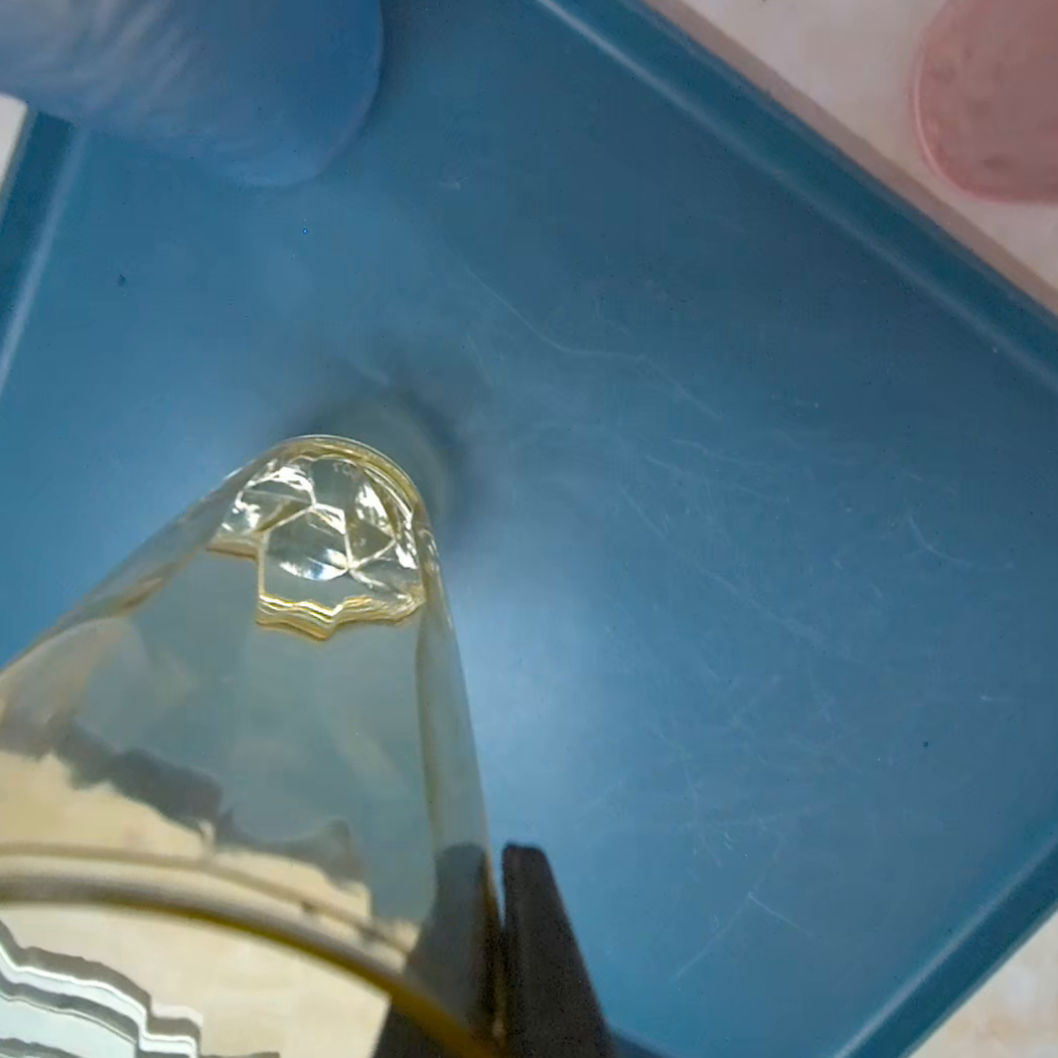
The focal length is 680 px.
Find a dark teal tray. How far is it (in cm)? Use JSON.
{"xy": [875, 598], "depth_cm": 21.3}
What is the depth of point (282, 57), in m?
0.126
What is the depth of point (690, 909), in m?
0.245
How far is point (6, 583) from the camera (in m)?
0.218
